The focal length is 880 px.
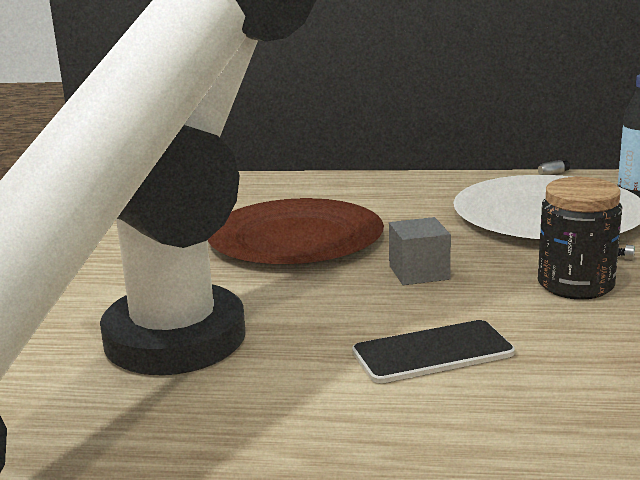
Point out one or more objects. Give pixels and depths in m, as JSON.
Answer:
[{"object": "cube", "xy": [419, 250], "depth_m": 0.991}, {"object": "phone", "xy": [431, 351], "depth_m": 0.847}]

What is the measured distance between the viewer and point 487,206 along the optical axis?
3.967ft

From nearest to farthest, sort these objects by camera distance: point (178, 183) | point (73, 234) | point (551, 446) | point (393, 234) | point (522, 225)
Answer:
1. point (73, 234)
2. point (551, 446)
3. point (178, 183)
4. point (393, 234)
5. point (522, 225)

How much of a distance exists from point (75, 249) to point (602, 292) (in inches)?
22.63

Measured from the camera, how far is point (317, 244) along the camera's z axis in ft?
3.66

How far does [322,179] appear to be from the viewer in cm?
137.0

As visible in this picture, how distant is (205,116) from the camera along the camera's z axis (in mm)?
806

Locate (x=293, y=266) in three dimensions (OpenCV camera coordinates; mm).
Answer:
(-32, 32, 1067)

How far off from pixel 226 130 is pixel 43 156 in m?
0.98

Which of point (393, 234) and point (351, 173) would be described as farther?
point (351, 173)

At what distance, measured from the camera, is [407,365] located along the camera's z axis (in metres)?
0.82

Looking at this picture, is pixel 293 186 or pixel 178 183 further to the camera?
pixel 293 186

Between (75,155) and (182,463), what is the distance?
261 mm

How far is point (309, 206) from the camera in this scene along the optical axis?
4.026 ft

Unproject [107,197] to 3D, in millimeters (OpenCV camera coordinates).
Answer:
(-158, -32, 656)

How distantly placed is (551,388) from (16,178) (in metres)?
0.49

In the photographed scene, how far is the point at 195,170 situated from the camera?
794 millimetres

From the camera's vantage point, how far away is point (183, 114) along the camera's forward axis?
729mm
